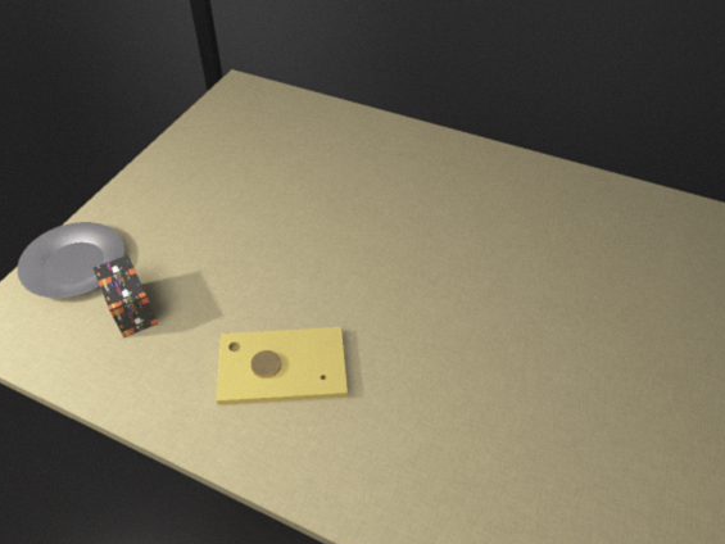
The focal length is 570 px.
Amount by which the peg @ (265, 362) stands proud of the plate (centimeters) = 0.7
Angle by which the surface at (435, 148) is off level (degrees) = 0
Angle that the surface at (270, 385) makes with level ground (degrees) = 1
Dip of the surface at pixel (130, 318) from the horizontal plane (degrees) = 90
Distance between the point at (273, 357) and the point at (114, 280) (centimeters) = 27.0
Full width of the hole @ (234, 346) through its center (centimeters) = 1.9
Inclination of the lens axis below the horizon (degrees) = 49
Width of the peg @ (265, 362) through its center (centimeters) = 4.5
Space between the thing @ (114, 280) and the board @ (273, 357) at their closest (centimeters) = 10.7
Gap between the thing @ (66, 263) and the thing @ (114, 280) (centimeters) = 1.5
